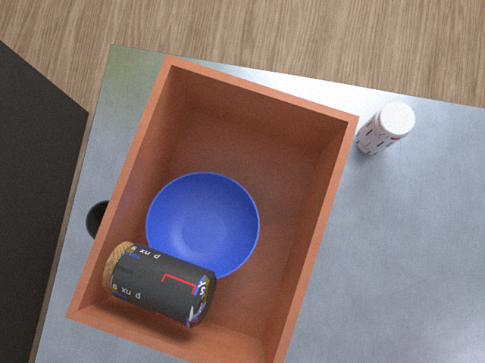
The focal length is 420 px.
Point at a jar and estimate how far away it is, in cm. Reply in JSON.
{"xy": [160, 283], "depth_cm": 56.8}
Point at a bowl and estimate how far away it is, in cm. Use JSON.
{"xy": [204, 221], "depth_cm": 73.5}
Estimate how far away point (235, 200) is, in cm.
73.5
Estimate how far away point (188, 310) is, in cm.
55.5
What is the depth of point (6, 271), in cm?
117.9
